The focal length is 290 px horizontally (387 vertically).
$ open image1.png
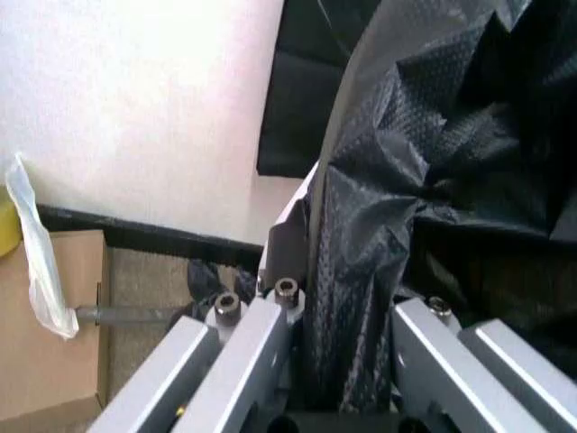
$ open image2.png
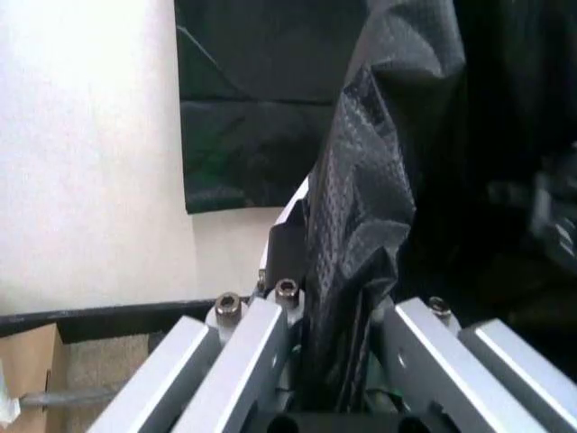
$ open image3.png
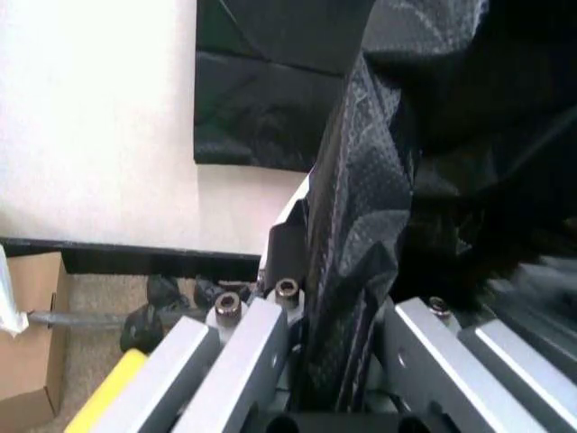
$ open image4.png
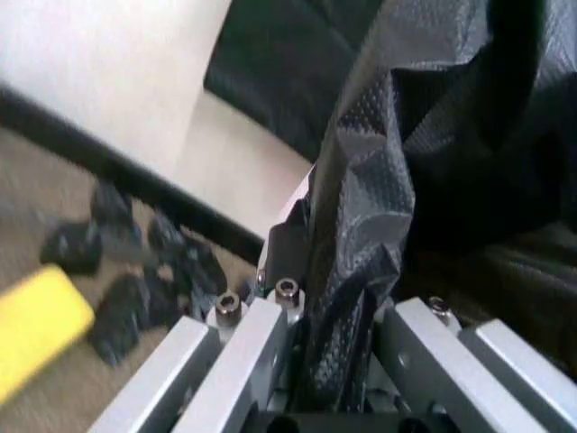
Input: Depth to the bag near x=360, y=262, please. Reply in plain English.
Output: The distance from the camera to the bag near x=360, y=262 comes out to 83mm.
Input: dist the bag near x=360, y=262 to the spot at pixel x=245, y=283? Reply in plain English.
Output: The vector from the bag near x=360, y=262 to the spot at pixel x=245, y=283 has a length of 456mm.
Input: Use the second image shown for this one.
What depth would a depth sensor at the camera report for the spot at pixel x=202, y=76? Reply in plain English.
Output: The scene depth at the spot at pixel x=202, y=76 is 356mm.
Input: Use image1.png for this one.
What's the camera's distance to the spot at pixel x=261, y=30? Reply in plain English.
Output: Along the camera's viewing axis, the spot at pixel x=261, y=30 is 307mm out.
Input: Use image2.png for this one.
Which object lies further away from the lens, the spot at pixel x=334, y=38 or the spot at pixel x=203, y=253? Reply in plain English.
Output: Of the pair the spot at pixel x=334, y=38 and the spot at pixel x=203, y=253, the one farther out is the spot at pixel x=203, y=253.
